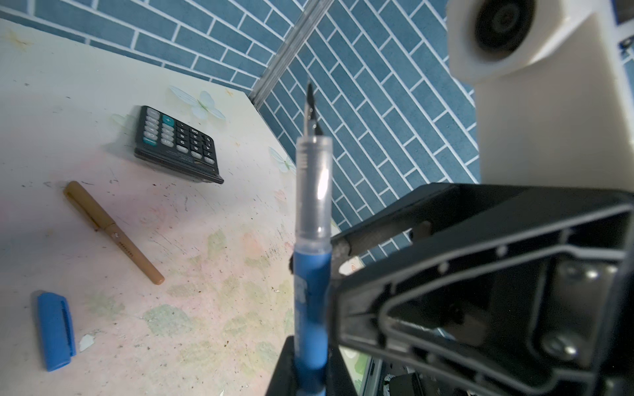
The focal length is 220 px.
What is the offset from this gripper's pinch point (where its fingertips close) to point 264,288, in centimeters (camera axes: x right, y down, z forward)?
(-7.1, 5.8, 26.6)

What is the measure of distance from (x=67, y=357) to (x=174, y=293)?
9.6 cm

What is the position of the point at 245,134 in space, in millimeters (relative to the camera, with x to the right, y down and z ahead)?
(-159, -191, 558)

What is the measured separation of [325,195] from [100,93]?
0.446 metres

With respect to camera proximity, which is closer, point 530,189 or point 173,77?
point 530,189

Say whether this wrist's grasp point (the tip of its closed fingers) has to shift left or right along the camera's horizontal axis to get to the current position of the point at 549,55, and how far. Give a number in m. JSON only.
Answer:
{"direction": "right", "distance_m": 0.071}

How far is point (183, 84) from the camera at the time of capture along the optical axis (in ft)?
1.583

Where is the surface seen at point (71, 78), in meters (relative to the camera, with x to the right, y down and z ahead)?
(-0.333, -0.184, 0.313)

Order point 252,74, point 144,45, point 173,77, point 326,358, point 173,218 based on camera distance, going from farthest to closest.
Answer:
point 252,74, point 173,77, point 144,45, point 173,218, point 326,358

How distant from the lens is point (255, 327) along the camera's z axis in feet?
1.035

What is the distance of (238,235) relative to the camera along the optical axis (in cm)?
37.8

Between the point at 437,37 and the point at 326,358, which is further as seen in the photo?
the point at 437,37

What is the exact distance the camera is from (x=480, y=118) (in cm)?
10.2

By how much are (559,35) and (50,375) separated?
0.337 meters

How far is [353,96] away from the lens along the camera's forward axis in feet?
2.014

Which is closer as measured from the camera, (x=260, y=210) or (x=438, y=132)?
(x=260, y=210)

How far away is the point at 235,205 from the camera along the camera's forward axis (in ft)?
1.340

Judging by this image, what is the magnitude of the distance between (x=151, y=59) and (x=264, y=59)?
11.56 inches

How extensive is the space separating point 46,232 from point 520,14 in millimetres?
356

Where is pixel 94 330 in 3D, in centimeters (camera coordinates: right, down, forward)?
(-19.7, 9.7, 20.4)

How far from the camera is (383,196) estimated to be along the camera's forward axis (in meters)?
0.647

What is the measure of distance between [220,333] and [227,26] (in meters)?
0.574

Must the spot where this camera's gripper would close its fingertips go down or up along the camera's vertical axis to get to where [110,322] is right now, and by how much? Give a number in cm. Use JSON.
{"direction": "down", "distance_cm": 4.4}

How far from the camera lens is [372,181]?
64.9 cm

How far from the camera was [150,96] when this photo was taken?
1.303 ft

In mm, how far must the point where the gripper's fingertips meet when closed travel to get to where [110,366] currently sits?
220

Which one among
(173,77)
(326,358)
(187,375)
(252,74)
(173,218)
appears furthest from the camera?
(252,74)
